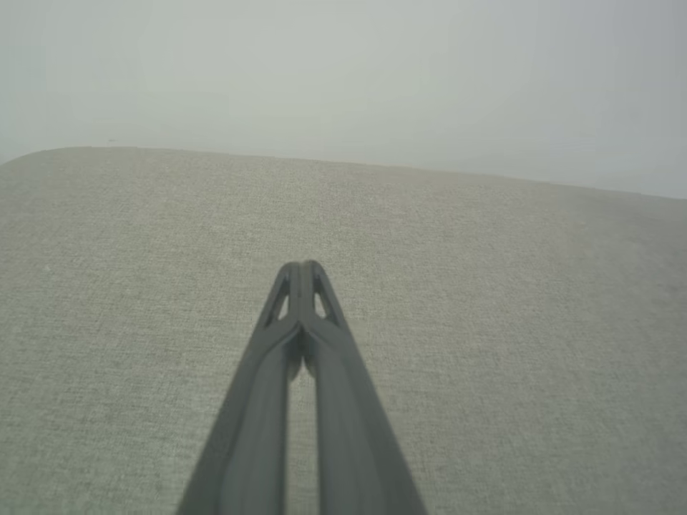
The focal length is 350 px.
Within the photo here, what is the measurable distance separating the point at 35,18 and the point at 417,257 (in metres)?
0.69

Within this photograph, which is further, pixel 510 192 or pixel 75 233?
pixel 510 192

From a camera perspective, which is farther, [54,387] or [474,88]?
[474,88]

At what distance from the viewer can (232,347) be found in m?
0.21

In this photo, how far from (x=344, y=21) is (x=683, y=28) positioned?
1.740ft

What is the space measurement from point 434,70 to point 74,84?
0.60m

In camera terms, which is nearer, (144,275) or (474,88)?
(144,275)

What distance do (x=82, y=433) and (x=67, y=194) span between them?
0.848 feet

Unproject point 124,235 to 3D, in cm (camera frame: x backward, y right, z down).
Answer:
(-27.4, -17.9, -1.8)

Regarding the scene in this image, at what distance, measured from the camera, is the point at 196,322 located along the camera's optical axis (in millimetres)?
217

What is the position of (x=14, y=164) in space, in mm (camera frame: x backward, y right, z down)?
(-380, -392, -110)

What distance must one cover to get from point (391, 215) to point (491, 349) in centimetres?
15.9

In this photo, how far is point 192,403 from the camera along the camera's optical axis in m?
0.18

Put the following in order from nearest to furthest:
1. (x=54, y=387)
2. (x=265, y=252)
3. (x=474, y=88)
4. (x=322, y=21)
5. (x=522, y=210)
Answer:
(x=54, y=387)
(x=265, y=252)
(x=522, y=210)
(x=322, y=21)
(x=474, y=88)

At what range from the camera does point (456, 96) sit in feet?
1.93

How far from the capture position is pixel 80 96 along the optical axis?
565 mm

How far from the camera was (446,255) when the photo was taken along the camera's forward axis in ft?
1.00

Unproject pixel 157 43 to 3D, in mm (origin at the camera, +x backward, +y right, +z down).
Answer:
(-518, -292, -339)

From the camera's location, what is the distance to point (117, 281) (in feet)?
0.77

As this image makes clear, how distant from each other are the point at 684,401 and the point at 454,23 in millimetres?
532

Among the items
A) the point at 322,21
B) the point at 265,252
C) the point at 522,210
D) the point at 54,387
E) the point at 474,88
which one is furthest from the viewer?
the point at 474,88

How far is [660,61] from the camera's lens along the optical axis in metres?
0.57

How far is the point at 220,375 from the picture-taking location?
0.19 metres
